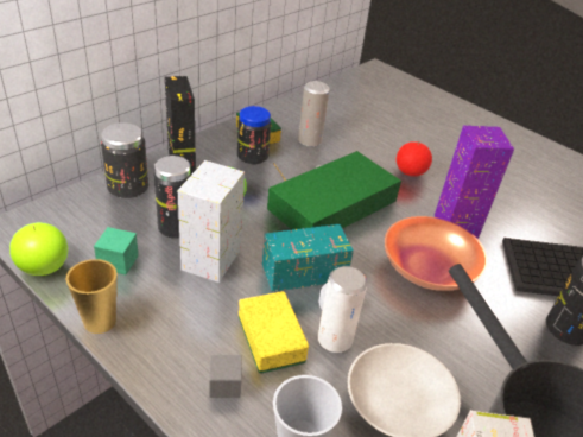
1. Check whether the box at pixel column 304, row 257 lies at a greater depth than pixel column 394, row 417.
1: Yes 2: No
1
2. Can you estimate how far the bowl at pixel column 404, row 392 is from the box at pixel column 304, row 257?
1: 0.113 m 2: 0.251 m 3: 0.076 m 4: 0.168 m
2
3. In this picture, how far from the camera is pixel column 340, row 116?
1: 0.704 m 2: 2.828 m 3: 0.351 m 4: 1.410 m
4
